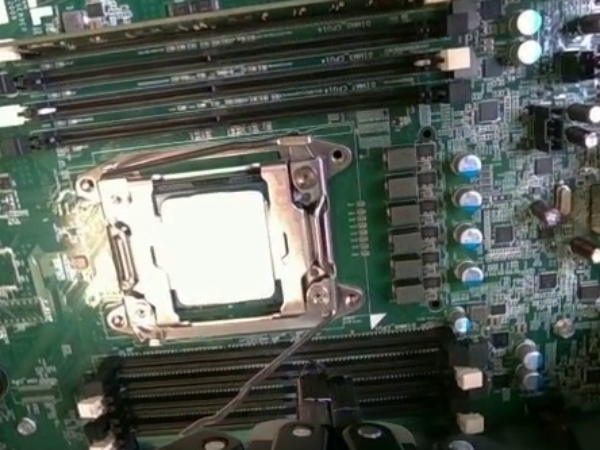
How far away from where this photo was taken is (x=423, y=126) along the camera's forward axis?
0.191m

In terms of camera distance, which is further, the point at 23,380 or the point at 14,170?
the point at 23,380

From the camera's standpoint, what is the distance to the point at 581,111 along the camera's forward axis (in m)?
0.182

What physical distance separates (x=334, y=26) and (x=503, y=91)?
0.207 ft

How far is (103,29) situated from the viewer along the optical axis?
5.98 inches

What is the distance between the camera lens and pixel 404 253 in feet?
0.664

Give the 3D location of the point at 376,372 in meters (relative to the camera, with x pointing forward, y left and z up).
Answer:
(0.215, -0.031, -0.059)

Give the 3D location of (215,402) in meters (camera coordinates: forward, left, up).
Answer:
(0.220, 0.035, -0.074)

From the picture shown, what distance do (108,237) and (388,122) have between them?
112 mm

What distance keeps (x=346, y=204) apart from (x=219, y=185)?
47 mm

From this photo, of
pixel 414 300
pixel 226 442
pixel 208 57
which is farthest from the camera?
pixel 414 300

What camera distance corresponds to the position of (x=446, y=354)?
199mm

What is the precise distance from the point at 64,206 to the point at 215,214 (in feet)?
0.198

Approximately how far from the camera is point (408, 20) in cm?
17.9

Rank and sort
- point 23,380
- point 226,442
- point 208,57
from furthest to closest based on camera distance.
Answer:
1. point 23,380
2. point 208,57
3. point 226,442

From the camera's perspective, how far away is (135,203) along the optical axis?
19.4cm

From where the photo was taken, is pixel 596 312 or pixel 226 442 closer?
pixel 226 442

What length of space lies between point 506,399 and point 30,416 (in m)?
0.206

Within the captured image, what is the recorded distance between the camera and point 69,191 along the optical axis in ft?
0.656

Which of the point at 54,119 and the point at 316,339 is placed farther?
the point at 316,339

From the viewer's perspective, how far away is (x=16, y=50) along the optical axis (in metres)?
0.166

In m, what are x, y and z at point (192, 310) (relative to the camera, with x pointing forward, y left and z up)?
(0.209, 0.043, -0.034)

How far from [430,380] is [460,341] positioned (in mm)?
20
